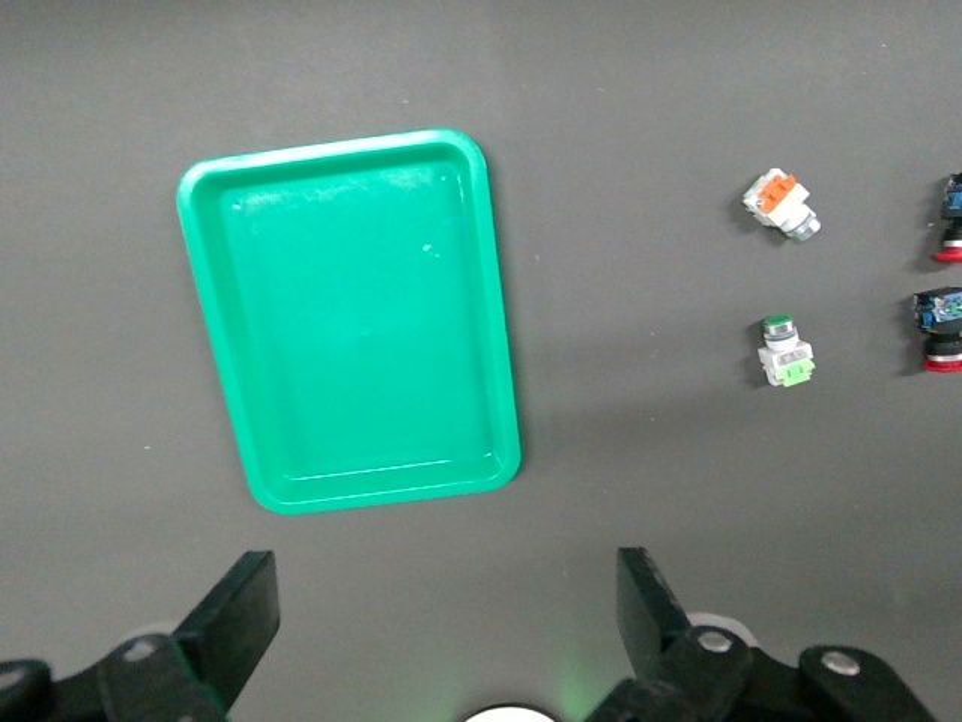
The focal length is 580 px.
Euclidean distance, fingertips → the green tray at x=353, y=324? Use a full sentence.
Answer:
Measured from the fingertips, the green tray at x=353, y=324 is 411 mm away.
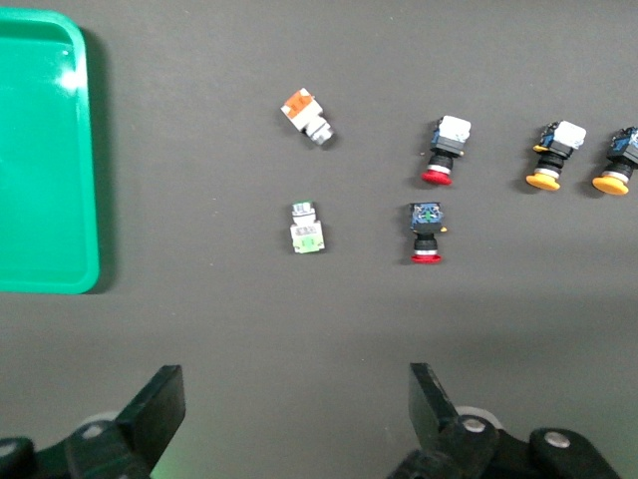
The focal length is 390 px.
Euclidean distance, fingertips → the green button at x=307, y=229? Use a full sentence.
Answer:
Measured from the fingertips, the green button at x=307, y=229 is 322 mm away.
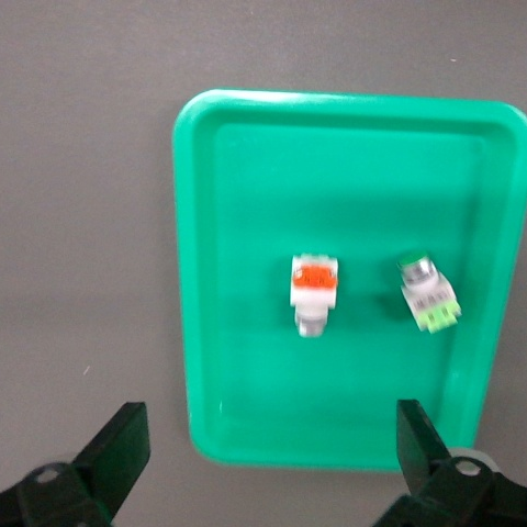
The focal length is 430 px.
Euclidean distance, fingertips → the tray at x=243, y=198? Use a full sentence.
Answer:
Measured from the fingertips, the tray at x=243, y=198 is 219 mm away.
